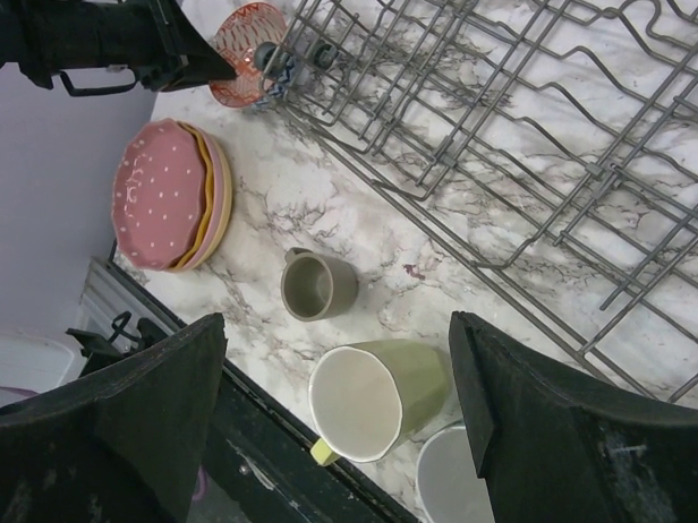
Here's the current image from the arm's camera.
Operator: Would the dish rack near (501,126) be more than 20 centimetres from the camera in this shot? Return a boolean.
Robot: true
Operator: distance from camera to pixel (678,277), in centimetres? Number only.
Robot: 30.4
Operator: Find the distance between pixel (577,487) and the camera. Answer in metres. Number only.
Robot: 0.066
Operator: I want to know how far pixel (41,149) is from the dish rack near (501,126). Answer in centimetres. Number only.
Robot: 65.5
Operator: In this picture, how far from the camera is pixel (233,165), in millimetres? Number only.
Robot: 584
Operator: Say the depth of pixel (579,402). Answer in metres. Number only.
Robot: 0.072
